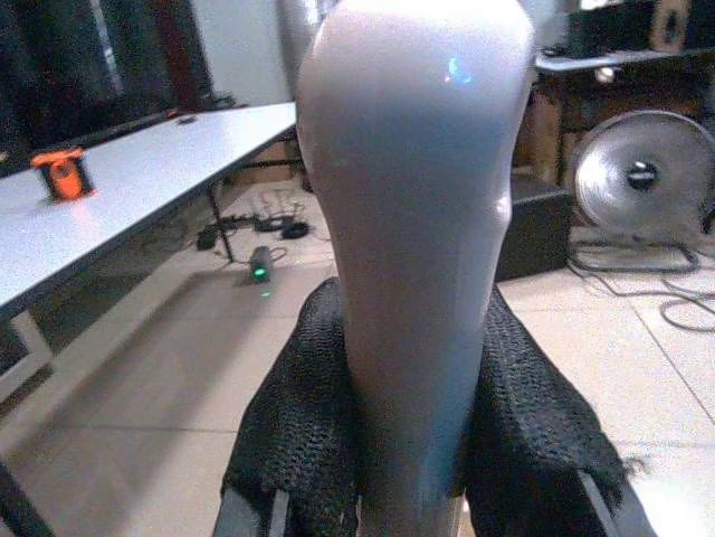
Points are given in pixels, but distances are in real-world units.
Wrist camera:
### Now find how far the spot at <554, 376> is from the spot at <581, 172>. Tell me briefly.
They're about 62.8 in apart.

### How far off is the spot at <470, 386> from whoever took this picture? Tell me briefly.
Around 2.4 in.

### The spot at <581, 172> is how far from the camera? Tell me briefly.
About 57.8 in from the camera.

